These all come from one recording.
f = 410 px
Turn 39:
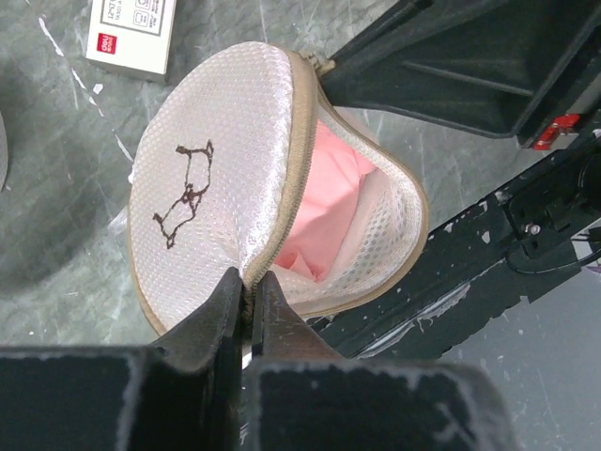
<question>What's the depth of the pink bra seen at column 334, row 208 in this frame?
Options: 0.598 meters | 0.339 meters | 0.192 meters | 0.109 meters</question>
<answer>0.192 meters</answer>
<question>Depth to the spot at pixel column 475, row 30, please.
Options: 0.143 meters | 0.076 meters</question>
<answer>0.143 meters</answer>
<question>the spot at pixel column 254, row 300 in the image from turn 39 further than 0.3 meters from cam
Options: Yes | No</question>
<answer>No</answer>
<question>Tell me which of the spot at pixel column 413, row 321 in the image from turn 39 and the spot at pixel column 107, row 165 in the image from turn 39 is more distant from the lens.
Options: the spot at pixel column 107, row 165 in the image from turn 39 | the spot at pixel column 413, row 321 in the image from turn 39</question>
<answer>the spot at pixel column 413, row 321 in the image from turn 39</answer>
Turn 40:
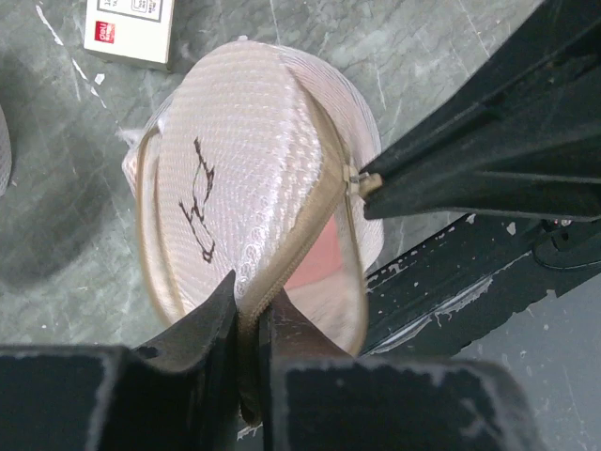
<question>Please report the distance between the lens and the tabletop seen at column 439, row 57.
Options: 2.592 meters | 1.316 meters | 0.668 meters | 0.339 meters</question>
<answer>0.339 meters</answer>
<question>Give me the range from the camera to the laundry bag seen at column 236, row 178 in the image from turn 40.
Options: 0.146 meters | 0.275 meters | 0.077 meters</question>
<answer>0.146 meters</answer>
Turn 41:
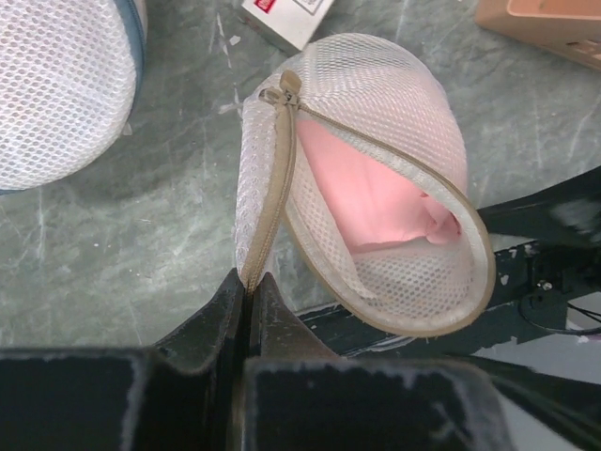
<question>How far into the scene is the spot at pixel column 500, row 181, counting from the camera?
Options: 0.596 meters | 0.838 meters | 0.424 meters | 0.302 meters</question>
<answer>0.424 meters</answer>
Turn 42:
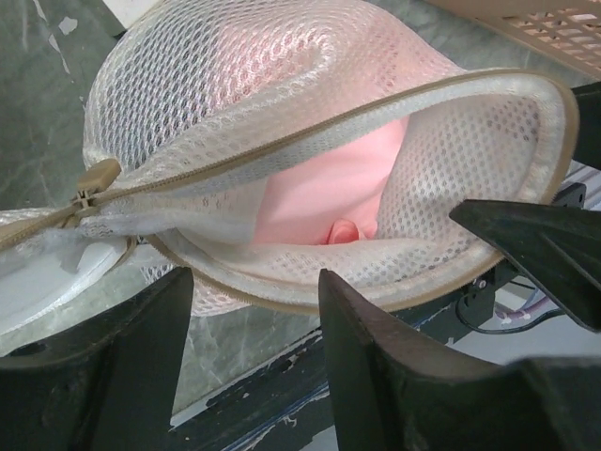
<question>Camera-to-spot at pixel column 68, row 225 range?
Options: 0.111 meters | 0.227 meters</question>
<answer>0.111 meters</answer>
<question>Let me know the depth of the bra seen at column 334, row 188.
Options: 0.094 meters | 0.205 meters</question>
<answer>0.205 meters</answer>
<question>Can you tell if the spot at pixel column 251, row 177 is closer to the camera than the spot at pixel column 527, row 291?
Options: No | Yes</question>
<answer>Yes</answer>
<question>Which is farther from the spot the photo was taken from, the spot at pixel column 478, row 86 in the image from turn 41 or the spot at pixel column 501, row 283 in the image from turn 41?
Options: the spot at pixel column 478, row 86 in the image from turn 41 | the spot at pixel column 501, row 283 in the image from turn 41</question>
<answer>the spot at pixel column 501, row 283 in the image from turn 41</answer>
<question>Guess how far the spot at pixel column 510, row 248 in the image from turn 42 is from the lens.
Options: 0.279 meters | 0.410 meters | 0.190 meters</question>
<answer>0.190 meters</answer>
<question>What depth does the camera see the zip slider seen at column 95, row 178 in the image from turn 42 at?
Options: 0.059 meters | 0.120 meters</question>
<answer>0.120 meters</answer>
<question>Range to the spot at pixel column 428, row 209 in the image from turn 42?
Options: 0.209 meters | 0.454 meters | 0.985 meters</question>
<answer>0.209 meters</answer>
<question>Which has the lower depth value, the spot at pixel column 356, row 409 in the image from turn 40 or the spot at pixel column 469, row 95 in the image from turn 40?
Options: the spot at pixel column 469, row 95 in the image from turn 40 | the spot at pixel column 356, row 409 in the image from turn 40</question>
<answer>the spot at pixel column 356, row 409 in the image from turn 40</answer>
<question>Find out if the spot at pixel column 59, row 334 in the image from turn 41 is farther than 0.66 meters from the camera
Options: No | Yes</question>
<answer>No</answer>
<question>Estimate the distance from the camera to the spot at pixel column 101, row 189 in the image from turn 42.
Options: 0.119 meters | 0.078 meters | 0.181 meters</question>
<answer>0.119 meters</answer>
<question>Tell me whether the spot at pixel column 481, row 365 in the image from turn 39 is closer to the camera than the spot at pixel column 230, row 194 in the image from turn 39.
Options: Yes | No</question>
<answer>No</answer>
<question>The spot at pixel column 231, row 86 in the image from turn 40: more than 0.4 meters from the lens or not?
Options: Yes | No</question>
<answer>No</answer>
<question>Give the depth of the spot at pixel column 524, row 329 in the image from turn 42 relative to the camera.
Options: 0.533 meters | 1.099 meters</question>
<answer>0.533 meters</answer>
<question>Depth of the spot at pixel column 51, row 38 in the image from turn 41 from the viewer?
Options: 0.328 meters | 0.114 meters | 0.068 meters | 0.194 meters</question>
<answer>0.194 meters</answer>
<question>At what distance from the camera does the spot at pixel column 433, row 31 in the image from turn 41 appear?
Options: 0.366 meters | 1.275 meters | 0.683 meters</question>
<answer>0.366 meters</answer>
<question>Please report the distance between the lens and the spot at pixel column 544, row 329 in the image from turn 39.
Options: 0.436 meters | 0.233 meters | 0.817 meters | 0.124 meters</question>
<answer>0.436 meters</answer>
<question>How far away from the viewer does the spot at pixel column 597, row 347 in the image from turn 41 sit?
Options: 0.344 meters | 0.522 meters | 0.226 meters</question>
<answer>0.522 meters</answer>
